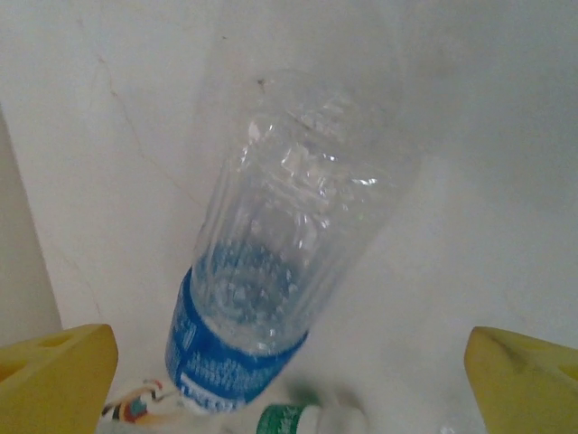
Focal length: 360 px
Tell me the x, y, z offset in centimeters from the gripper's fingertips to the green label, along camera axes x right, y down, z forward.
(-0.5, 8.8, 11.8)
Give the 3D coordinates of the blue-labelled bottle relative to the camera origin, in centimeters, with the axis convention x right, y down, z forward.
(1.2, -1.8, 16.4)
